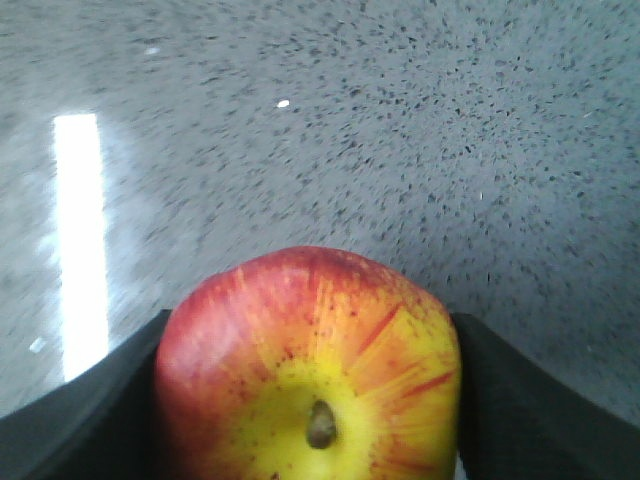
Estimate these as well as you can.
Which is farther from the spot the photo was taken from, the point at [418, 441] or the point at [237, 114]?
point at [237, 114]

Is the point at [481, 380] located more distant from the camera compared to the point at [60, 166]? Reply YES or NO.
NO

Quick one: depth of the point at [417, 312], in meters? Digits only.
0.10

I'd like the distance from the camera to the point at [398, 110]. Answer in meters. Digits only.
0.23

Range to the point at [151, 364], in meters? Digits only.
0.10

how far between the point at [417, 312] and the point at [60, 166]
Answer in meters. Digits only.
0.20

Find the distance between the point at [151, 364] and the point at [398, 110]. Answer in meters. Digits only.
0.17

